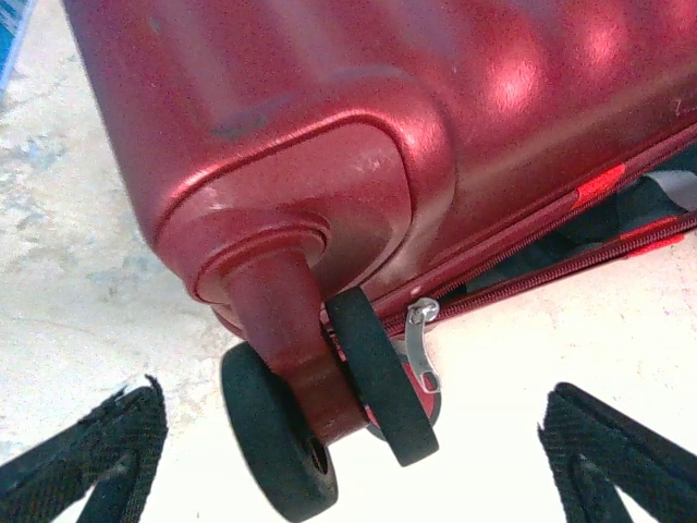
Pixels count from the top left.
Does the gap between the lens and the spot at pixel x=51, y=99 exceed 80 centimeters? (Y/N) N.
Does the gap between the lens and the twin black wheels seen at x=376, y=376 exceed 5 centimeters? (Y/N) Y.
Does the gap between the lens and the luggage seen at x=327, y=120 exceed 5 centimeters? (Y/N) Y.
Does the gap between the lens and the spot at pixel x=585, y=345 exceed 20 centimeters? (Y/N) Y.
